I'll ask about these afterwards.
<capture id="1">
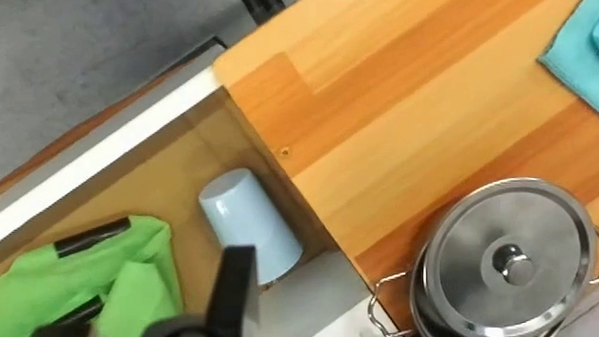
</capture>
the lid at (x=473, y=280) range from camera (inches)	15.0
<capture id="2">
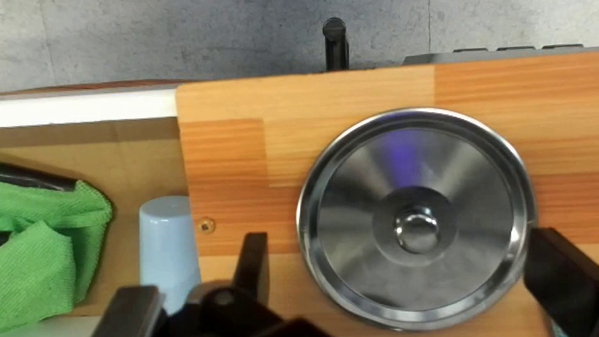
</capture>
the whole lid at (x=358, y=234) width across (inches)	3.8
